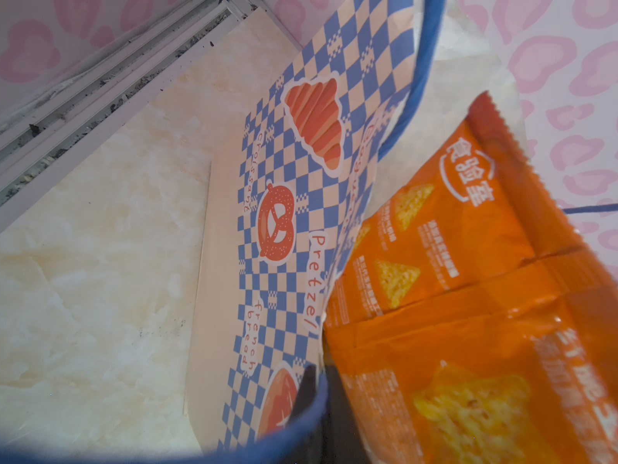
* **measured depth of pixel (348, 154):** 12.8 cm
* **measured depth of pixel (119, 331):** 26.5 cm
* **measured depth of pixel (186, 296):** 29.9 cm
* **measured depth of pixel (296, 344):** 13.9 cm
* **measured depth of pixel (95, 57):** 33.4 cm
